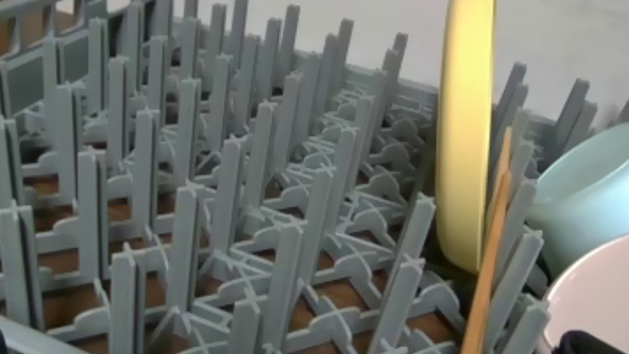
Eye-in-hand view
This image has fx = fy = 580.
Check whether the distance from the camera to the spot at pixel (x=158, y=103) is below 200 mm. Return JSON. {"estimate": false}
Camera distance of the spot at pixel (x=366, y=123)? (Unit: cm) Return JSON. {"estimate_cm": 46}
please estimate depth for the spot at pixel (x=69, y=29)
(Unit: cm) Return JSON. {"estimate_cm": 47}
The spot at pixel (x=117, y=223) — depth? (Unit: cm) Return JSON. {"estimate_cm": 34}
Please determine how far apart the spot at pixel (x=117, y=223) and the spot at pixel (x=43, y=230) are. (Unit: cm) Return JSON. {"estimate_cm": 4}
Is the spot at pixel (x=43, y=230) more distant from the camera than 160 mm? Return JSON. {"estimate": true}
